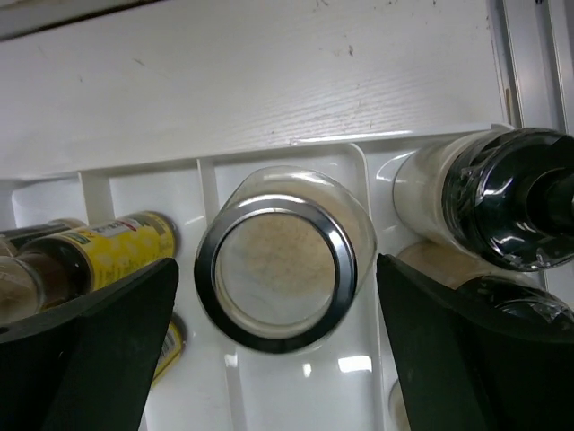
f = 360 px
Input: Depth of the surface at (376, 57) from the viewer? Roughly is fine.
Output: The depth is 9 inches.
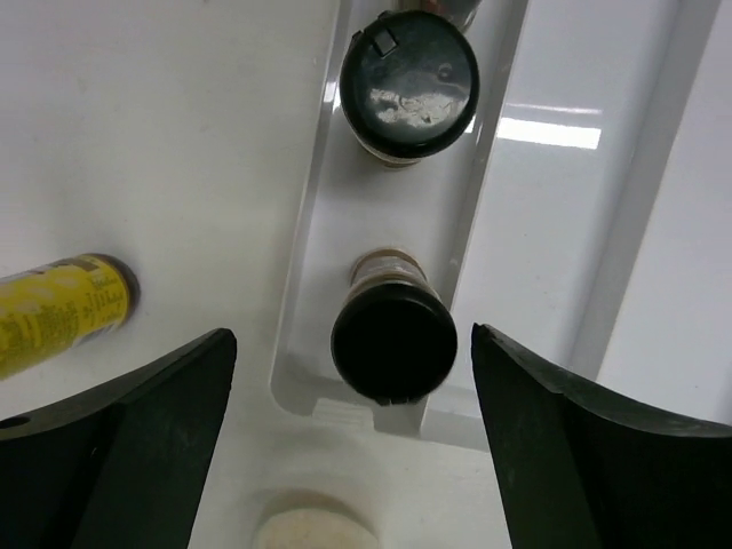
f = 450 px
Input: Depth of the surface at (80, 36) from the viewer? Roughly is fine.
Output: The depth is 9 inches.
